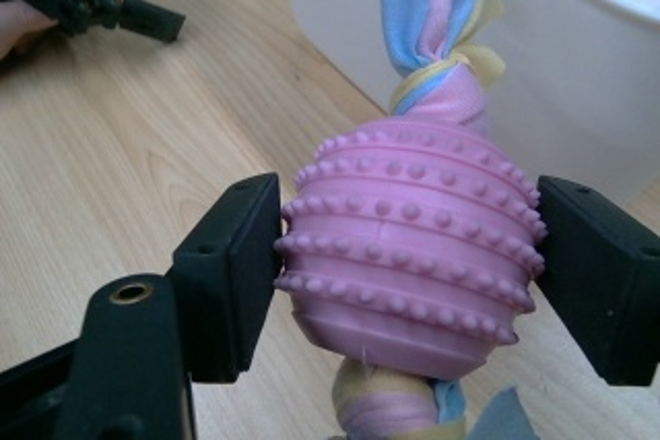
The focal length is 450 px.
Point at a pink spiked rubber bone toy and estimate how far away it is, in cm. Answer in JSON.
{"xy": [405, 246], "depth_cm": 7.6}
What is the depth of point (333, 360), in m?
0.21
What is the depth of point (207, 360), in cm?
7.4
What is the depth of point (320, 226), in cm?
8.5
